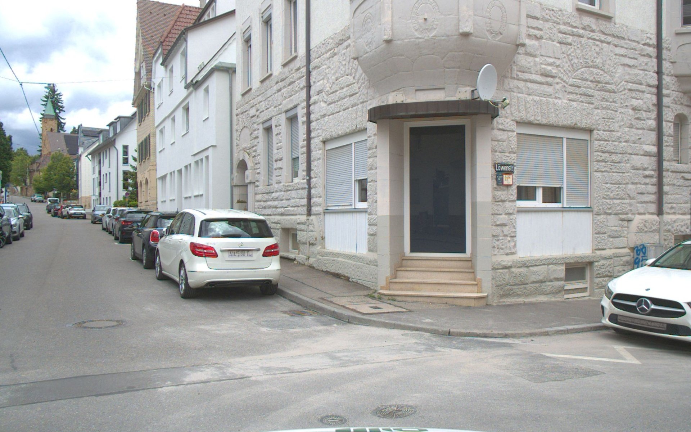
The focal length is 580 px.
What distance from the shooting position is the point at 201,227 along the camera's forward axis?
1037 cm

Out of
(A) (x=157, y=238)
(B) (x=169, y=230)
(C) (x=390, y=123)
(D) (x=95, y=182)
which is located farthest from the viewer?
(D) (x=95, y=182)

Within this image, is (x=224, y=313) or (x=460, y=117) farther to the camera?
(x=460, y=117)

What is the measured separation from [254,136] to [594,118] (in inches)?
421

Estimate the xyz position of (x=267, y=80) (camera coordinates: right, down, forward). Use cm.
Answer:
(-252, -380, 1753)

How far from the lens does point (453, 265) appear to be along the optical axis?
10.7m

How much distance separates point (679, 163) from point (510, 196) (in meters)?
5.55

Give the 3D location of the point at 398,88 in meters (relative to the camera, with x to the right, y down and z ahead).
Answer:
(0.85, -2.12, 10.46)

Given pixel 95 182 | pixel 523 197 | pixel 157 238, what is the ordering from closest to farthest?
pixel 523 197
pixel 157 238
pixel 95 182

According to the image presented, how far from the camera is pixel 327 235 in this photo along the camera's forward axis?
13.7 metres

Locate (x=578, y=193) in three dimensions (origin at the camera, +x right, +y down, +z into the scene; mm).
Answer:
(4561, -359, 11683)

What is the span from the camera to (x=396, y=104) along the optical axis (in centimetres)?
1030

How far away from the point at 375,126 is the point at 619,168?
5.34 meters

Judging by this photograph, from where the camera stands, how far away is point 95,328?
7787mm

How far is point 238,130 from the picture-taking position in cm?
2408

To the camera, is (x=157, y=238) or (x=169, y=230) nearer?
(x=169, y=230)

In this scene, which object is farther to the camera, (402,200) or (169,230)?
(169,230)

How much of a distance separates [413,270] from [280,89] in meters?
7.77

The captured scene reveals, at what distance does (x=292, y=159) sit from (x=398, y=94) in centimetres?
624

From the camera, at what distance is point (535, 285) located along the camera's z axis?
1077cm

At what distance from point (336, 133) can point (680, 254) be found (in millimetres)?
7108

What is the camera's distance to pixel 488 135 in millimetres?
10057

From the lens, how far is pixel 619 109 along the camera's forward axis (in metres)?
12.2
